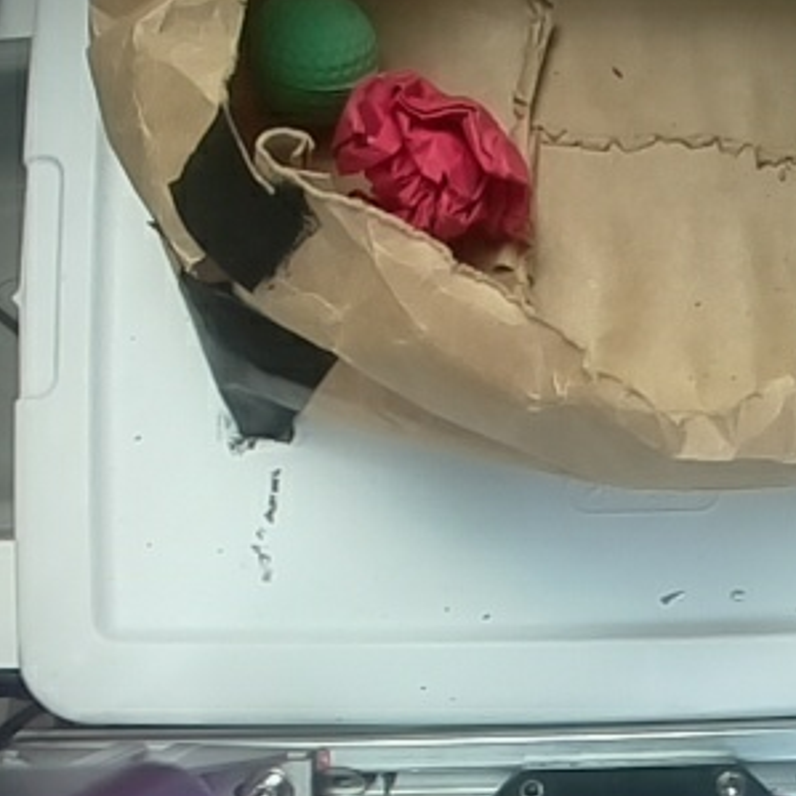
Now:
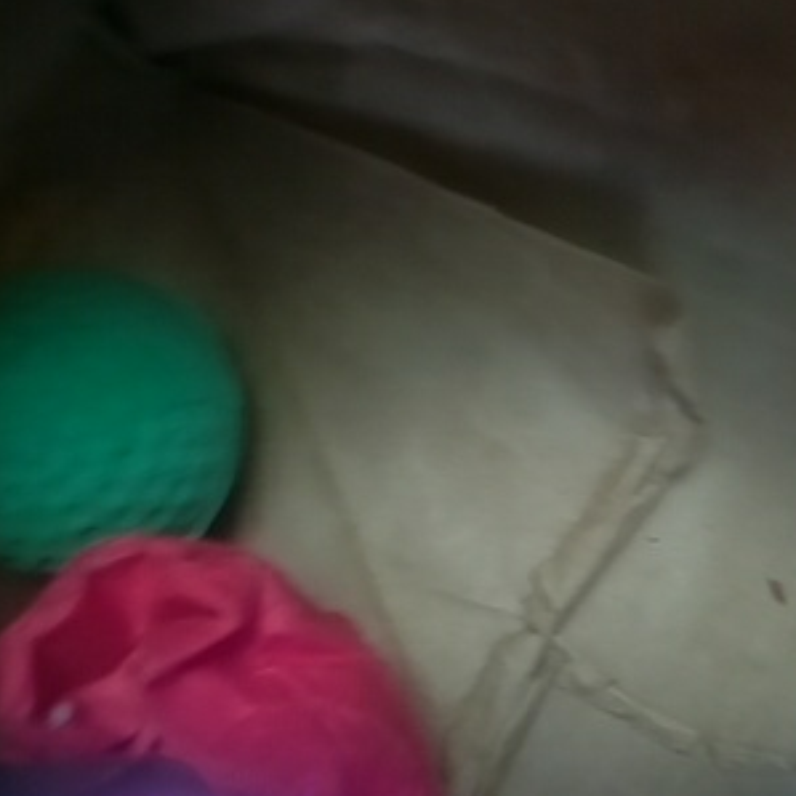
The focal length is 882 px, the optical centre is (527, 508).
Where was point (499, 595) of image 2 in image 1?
[502, 110]
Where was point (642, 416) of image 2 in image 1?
[531, 22]
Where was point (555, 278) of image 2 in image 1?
out of view
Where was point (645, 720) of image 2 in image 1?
[584, 142]
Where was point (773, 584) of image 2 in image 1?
[614, 70]
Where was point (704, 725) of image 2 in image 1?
[610, 135]
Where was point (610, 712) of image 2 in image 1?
[568, 145]
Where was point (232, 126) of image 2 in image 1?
out of view
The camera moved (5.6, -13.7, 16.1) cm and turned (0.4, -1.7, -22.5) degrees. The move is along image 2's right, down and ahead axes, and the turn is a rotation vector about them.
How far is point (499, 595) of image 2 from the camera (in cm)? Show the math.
In image 1: (502, 110)
Lens distortion: small
Corrected for the turn = (502, 110) rotated by (-0.4, 1.7, 22.5) degrees = (680, 142)
Shift in y = 142 - 595 = -453 px
Pixels from centre = 142 - 508 = -366 px
Depth = (focal length * move down - pixels from centre * move ahead) / shift = (882 * (-13.7) - (-366) * 16.1) / (-453) = (-12083.4 - (-5892.6)) / (-453) = -6190.8 / (-453) = 13.7 cm
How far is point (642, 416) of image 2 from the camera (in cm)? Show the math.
In image 1: (531, 22)
Lens distortion: too large to triangulate
Depth ~ 13.7 cm
